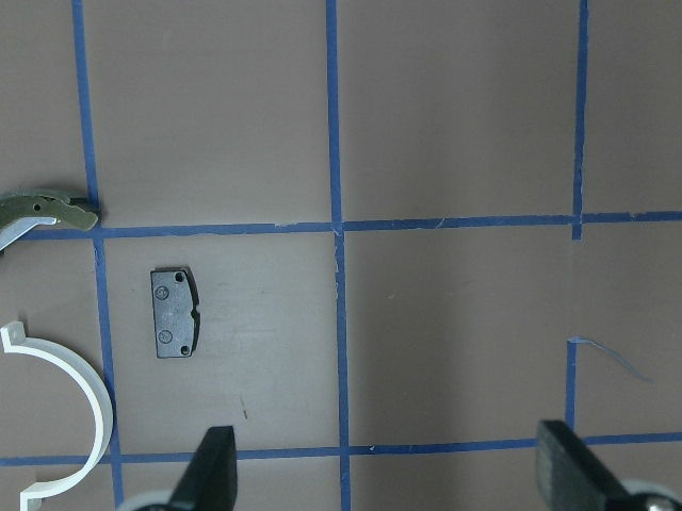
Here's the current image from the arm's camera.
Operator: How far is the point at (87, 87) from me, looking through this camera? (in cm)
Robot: 47.3 cm
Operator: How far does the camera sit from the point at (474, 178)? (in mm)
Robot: 493 mm
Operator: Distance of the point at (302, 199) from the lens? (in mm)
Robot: 492 mm
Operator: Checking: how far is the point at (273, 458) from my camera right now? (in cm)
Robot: 52.5 cm
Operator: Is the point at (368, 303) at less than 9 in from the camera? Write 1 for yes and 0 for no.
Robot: 0
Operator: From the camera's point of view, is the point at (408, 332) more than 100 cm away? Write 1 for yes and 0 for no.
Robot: 0
